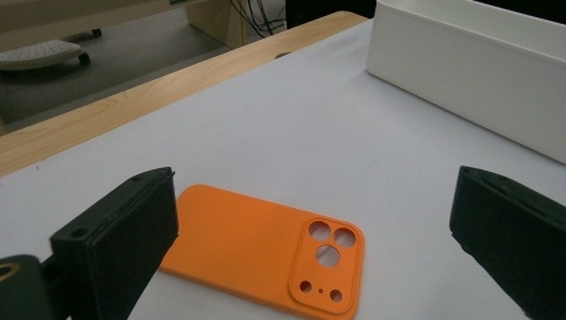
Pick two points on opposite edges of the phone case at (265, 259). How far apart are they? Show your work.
Physical span ≈ 7.3 cm
Opposite edges: (255, 300), (280, 204)
Span in the image = √((280 - 255)² + (300 - 204)²) = 99 px
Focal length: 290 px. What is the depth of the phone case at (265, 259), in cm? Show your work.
Depth = focal length × physical span / span in the image = 290 × 7.3 / 99 = 21.4 cm
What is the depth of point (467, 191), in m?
0.077
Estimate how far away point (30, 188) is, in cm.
24.9
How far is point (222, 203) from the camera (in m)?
0.232
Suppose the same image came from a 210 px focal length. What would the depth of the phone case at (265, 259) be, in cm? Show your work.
Depth = focal length × physical span / span in the image = 210 × 7.3 / 99 = 15.5 cm
